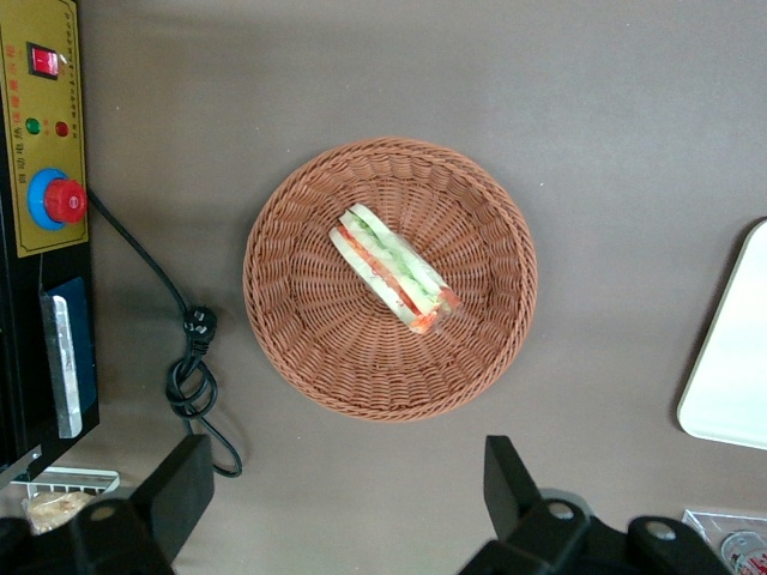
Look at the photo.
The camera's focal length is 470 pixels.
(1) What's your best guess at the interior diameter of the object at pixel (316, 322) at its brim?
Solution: ~27.2 cm
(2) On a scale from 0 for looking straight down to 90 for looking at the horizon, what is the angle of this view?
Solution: ~15 deg
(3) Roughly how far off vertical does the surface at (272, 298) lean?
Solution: ~29 deg
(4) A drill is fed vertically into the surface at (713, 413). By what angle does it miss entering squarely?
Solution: ~1 deg
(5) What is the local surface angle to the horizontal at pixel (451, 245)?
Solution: ~8 deg
